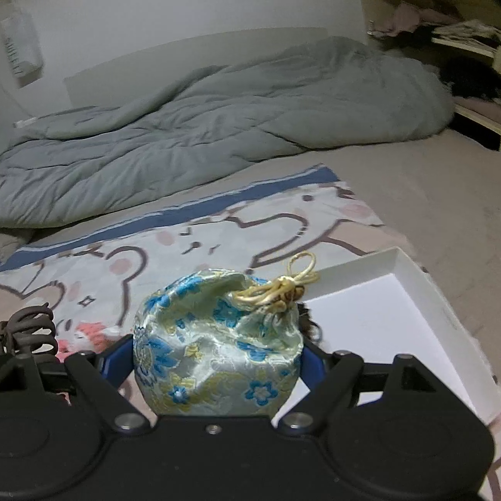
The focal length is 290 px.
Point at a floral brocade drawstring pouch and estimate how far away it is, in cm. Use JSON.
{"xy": [217, 340], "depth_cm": 10.6}
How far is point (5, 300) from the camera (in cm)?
53.4
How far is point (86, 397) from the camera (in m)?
0.062
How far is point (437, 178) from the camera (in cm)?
53.2
